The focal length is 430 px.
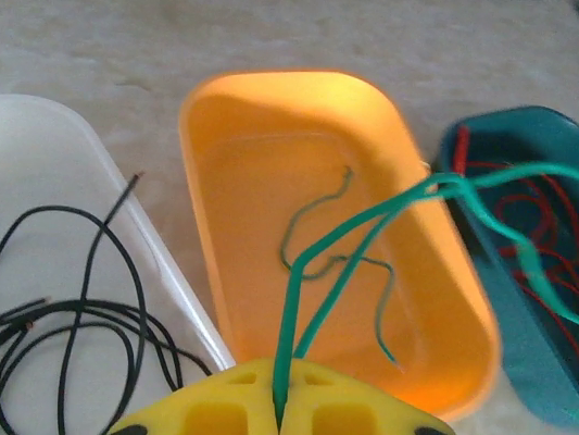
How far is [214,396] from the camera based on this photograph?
73 mm

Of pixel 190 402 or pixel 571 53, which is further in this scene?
pixel 571 53

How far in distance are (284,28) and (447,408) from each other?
1.185ft

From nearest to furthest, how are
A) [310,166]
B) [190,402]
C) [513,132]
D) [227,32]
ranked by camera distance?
[190,402], [310,166], [513,132], [227,32]

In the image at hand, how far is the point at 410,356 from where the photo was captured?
0.984 feet

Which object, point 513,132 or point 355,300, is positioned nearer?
point 355,300

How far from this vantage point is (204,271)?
0.29 meters

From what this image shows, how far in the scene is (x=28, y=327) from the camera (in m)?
0.24

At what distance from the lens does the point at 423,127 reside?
1.357ft

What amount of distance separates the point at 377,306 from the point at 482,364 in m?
0.08

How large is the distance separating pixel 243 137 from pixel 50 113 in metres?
0.14

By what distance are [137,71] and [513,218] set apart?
351 mm

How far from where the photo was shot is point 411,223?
314 millimetres

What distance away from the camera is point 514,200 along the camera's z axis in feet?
1.30

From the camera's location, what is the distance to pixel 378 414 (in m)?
0.07

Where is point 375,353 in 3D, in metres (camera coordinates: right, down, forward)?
(0.059, 0.094, 0.295)

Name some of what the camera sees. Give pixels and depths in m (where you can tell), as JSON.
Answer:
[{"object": "red cables", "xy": [544, 234]}, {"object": "black cables", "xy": [67, 309]}, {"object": "teal tray", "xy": [523, 119], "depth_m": 0.365}, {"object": "white tray", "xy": [35, 136], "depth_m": 0.254}]

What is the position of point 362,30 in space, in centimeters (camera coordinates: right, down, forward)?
(7.7, -19.7, 45.5)
